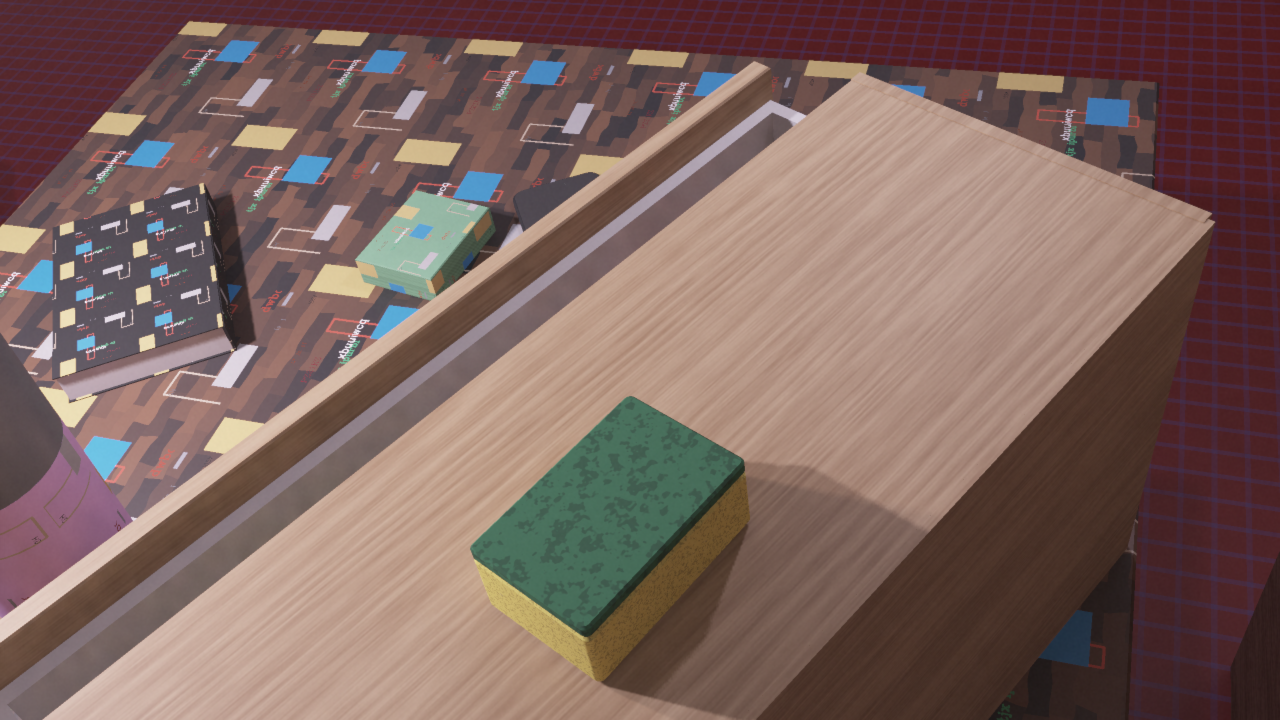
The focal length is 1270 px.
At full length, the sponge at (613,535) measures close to 92 mm.
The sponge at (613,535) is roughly 64 mm across.
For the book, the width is 131 mm.
